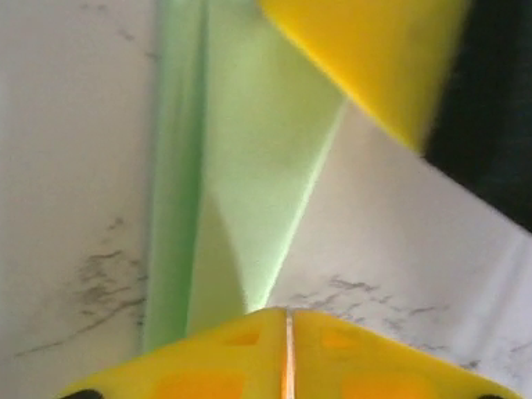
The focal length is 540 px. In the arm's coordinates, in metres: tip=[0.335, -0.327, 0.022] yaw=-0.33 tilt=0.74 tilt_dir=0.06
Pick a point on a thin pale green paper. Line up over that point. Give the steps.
Thin pale green paper: at (248, 112)
Where the gripper would land: (261, 319)
Gap right in the picture ~ -0.003 m
Gap up in the picture ~ 0.039 m
Picture right, in the arm's axes = (cos(yaw), sin(yaw)) = (cos(-0.33), sin(-0.33)) = (0.946, -0.324)
Picture up, in the arm's axes = (-sin(yaw), cos(yaw)) = (0.324, 0.946)
Move = gap right * picture right + gap up * picture up = -0.003 * (0.946, -0.324) + 0.039 * (0.324, 0.946) = (0.010, 0.038) m
New position = tip + move = (0.335, -0.327) + (0.010, 0.038) = (0.345, -0.289) m
Length of the move = sqrt(0.010**2 + 0.038**2) = 0.039 m
Lined up before moving (within 0.02 m)? 0.039 >= 0.02, so no
